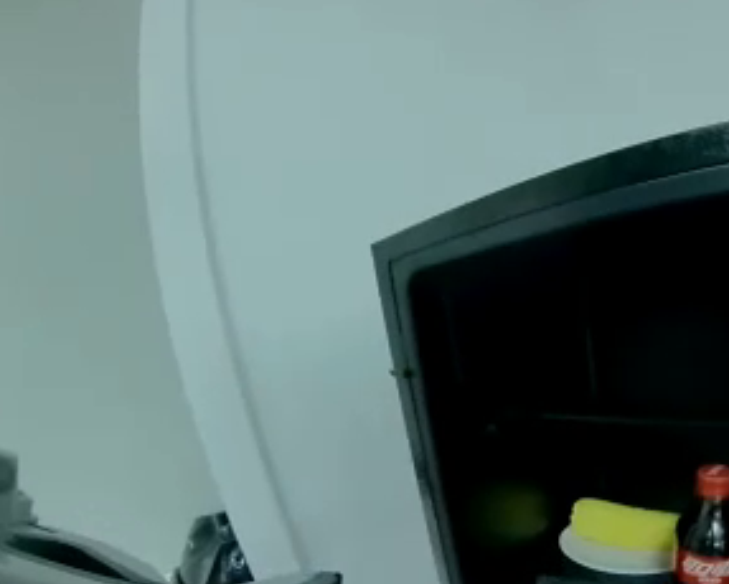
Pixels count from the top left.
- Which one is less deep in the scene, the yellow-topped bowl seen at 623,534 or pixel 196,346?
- the yellow-topped bowl seen at 623,534
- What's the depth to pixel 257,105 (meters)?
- 0.746 m
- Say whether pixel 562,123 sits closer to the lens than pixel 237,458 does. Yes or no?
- no
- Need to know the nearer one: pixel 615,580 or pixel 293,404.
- pixel 615,580
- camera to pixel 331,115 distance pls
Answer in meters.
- 0.763 m
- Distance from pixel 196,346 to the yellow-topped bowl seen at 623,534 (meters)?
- 0.712 m
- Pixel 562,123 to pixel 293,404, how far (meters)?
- 0.873 m
